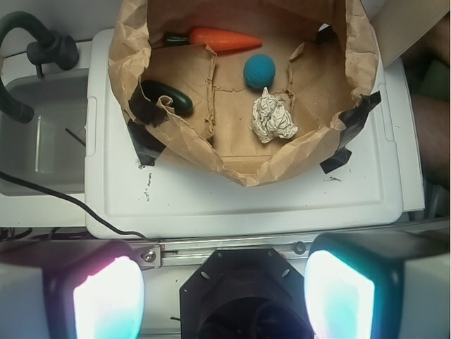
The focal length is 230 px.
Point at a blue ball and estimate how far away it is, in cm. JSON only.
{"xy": [260, 70], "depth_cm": 27.5}
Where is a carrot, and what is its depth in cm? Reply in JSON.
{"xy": [223, 39], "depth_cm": 29.5}
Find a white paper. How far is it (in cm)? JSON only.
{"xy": [273, 118], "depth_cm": 26.7}
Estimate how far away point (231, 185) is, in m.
0.29
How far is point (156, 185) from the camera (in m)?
0.29
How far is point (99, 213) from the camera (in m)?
0.29
